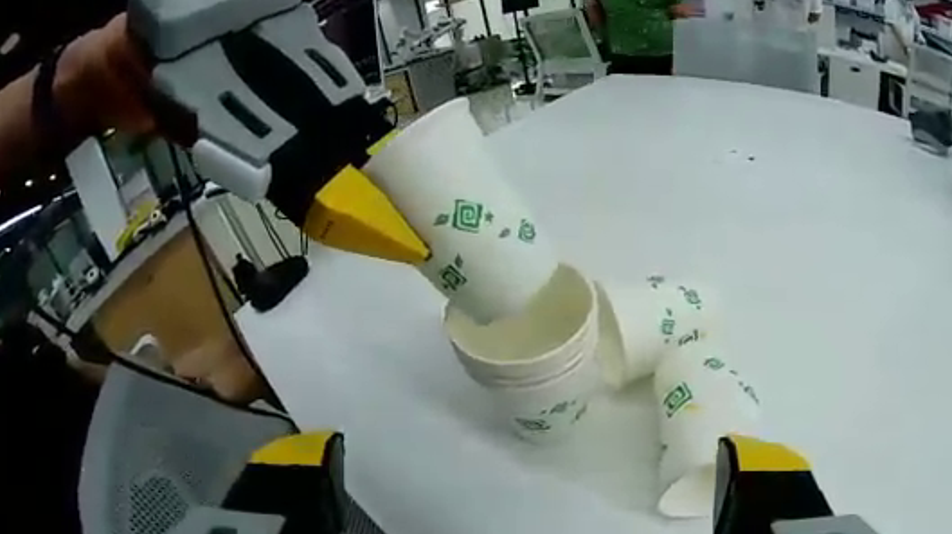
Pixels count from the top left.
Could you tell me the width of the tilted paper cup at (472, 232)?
about 3.9cm
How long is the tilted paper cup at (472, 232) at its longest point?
about 8.4cm
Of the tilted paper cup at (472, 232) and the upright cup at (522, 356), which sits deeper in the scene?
the upright cup
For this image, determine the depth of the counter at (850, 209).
about 34.2cm
